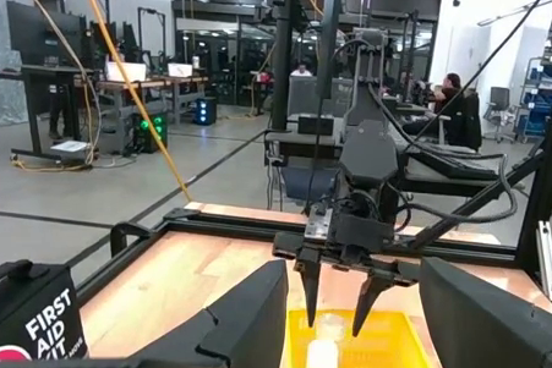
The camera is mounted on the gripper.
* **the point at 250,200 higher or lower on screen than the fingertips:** Higher
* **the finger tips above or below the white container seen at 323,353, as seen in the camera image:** Above
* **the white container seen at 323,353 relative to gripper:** Left by 5 mm, down by 235 mm, forward by 238 mm
